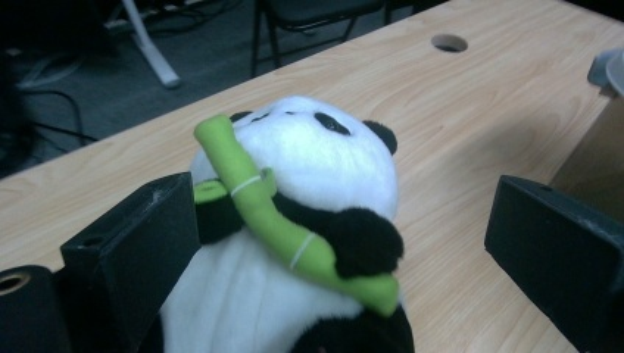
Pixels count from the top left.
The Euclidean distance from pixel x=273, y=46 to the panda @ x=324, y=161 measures 887 millimetres.
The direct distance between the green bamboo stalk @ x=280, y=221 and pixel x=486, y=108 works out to 316 millimetres.
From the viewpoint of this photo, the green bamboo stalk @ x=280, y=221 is 139 millimetres away.
